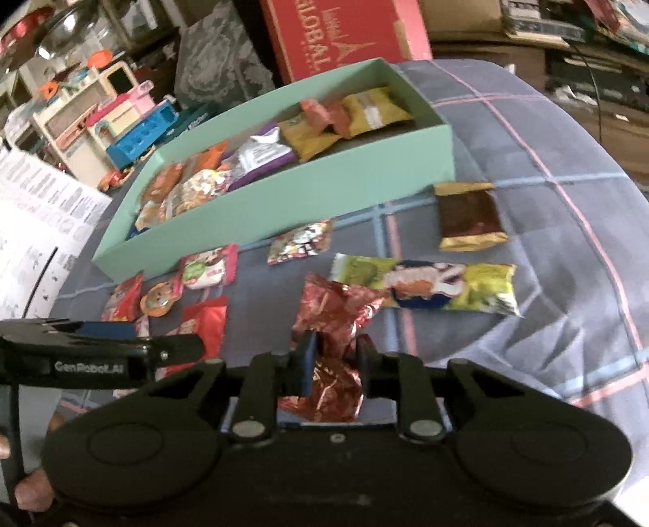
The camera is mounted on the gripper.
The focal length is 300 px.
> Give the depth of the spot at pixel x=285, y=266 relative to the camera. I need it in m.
0.237 metres.
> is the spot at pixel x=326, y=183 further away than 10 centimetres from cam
Yes.
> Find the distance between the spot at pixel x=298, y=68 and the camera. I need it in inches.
22.6 inches.
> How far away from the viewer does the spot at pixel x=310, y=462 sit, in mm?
46 millimetres.
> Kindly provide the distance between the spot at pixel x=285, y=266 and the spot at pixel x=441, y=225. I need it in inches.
4.8 inches.
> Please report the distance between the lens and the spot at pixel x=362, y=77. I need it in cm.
36.0 centimetres.
